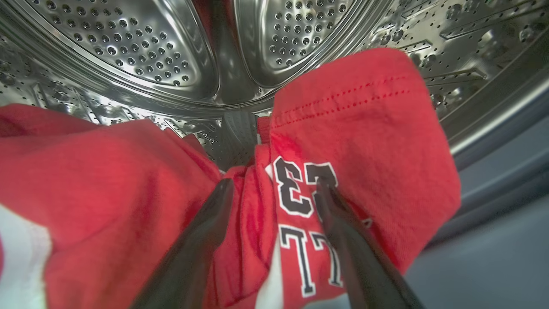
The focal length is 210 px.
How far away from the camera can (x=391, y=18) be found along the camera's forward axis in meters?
0.290

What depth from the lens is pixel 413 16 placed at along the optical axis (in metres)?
0.261

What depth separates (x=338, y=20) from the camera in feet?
0.980
